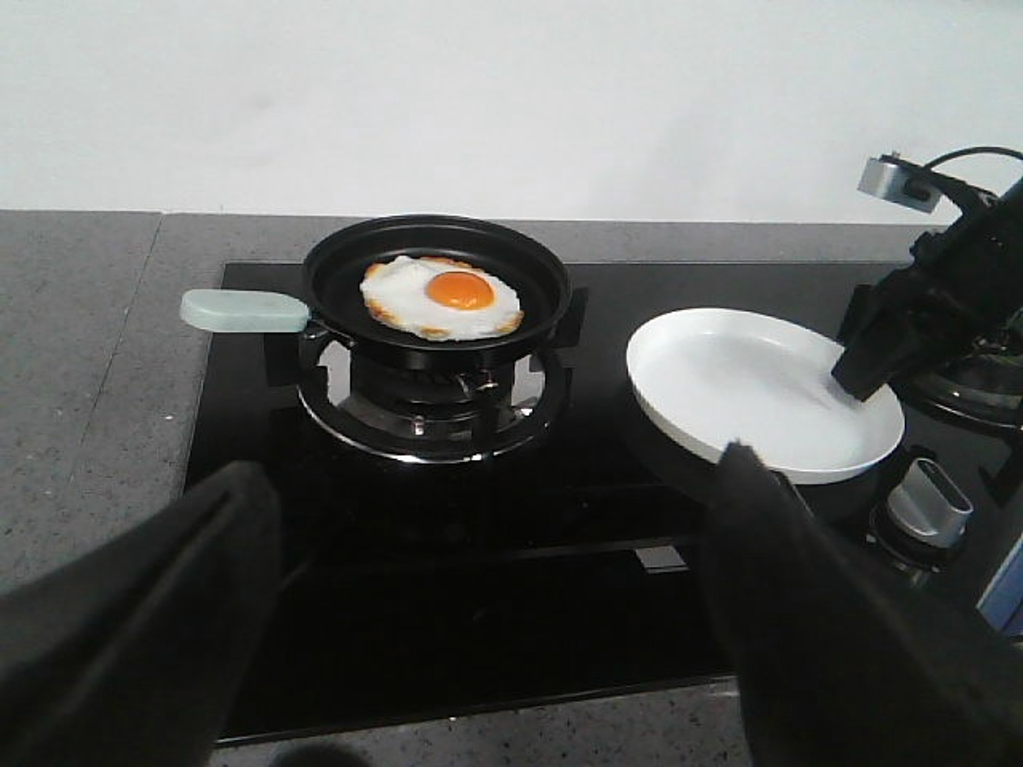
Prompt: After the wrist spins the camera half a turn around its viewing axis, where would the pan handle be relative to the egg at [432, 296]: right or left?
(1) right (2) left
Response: (1) right

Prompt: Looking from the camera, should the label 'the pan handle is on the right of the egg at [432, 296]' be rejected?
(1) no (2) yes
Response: (2) yes

